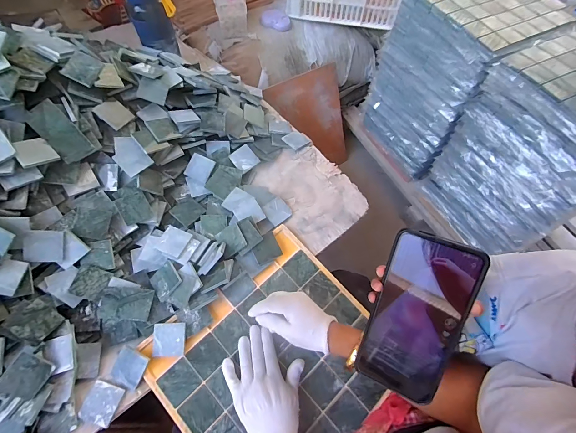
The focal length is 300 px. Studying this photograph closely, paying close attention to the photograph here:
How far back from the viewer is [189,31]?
3.220 feet

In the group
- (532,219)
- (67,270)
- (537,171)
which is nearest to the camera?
(67,270)

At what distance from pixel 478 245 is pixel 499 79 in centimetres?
51.2

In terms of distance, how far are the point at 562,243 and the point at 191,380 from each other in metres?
1.303

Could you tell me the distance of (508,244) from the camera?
33.90 inches

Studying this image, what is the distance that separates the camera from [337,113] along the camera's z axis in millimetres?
1180

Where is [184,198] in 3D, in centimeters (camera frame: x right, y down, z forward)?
(-20.8, -3.7, 60.7)

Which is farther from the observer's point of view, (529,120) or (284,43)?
(284,43)

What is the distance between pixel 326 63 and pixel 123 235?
880mm

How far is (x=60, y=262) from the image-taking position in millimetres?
496

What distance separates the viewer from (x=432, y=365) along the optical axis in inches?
11.42

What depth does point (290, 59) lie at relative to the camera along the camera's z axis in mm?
1033

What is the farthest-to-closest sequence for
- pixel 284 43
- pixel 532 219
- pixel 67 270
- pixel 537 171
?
pixel 284 43 > pixel 532 219 > pixel 537 171 > pixel 67 270

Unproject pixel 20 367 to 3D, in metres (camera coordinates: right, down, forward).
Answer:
(-0.377, 0.212, 0.423)

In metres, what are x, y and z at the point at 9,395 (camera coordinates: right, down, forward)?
(-0.383, 0.246, 0.413)

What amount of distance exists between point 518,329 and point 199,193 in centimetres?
53.8

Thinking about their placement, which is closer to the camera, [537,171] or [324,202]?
[324,202]

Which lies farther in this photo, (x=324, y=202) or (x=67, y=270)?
(x=324, y=202)

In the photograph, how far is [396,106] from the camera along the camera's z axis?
3.347 ft

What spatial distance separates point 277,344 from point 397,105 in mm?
868

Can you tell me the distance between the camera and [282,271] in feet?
1.780

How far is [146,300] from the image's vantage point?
1.651ft

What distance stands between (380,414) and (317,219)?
335mm
